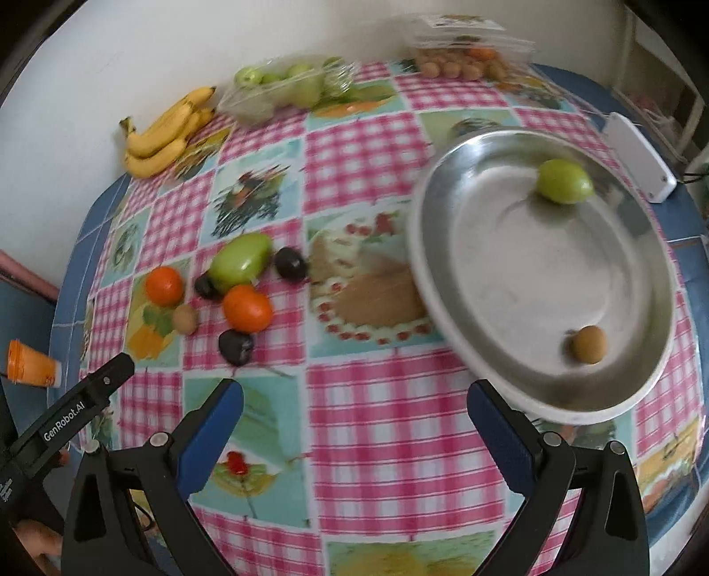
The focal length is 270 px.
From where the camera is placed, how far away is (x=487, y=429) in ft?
0.275

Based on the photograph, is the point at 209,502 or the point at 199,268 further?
the point at 199,268

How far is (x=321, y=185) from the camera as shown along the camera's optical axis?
0.232 meters

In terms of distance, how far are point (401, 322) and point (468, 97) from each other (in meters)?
0.288

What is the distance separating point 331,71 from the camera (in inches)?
8.97

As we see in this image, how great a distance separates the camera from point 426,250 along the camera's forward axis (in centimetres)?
15.8

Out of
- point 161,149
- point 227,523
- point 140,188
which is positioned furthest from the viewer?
point 140,188

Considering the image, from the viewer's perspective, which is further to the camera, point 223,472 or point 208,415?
point 223,472

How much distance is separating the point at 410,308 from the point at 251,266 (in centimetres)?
11.9

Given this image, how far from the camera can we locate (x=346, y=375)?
0.174 meters

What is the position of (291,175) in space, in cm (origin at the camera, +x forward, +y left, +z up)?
(24.8, 6.2, 13.1)

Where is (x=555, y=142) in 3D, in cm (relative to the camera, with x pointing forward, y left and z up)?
(16.1, -18.3, 14.7)

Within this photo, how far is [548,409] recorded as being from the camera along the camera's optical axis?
0.357 ft

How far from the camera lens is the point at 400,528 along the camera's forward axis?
130mm

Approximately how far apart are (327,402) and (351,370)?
0.027 metres

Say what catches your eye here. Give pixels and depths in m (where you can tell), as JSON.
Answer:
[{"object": "green fruit", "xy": [565, 180], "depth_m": 0.147}, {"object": "small brown round fruit", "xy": [588, 344]}, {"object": "shallow round steel tray", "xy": [443, 248], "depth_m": 0.177}]

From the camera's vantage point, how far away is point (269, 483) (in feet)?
0.518

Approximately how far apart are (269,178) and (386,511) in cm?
31.1
